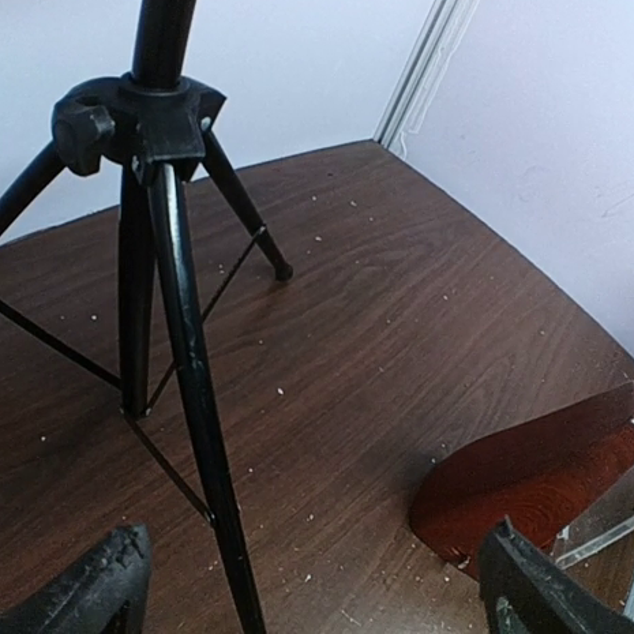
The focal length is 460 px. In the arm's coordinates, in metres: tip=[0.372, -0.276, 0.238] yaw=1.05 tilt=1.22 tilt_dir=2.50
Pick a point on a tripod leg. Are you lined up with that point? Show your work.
Tripod leg: pixel (47, 164)
Spot straight below the gripper: (216, 629)
Gap right in the picture ≈ -0.116 m
Gap up in the picture ≈ 0.132 m
Picture right, in the arm's axes = (cos(yaw), sin(yaw)) = (cos(1.05), sin(1.05)) = (0.498, 0.867)
Picture up, in the arm's axes = (-sin(yaw), cos(yaw)) = (-0.867, 0.498)
Move = gap right × picture right + gap up × picture up = -0.116 × (0.498, 0.867) + 0.132 × (-0.867, 0.498) = (-0.172, -0.035) m
Goal = tip + move = (0.372, -0.276) + (-0.172, -0.035) = (0.200, -0.311) m
Distance to move = √((-0.172)² + (-0.035)²) = 0.176 m
Lined up (within 0.02 m)? 0.176 ≥ 0.02, so no
